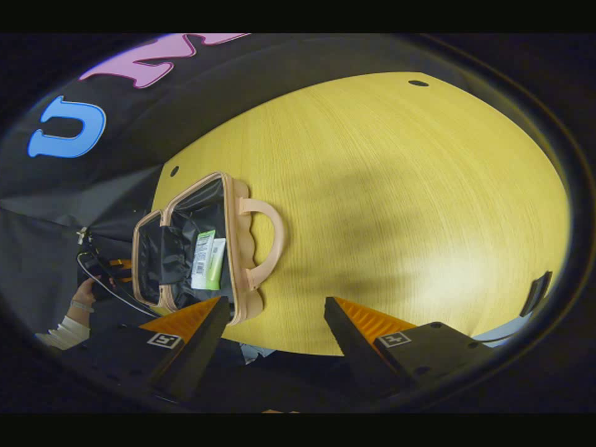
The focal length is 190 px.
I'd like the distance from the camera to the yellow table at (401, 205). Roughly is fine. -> 24 cm, roughly.
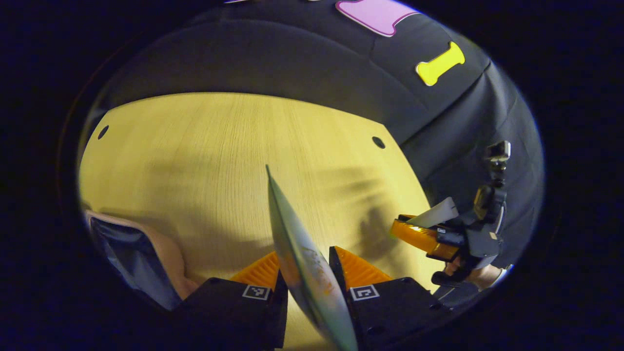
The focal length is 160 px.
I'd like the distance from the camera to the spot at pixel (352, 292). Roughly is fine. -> 6 cm, roughly.
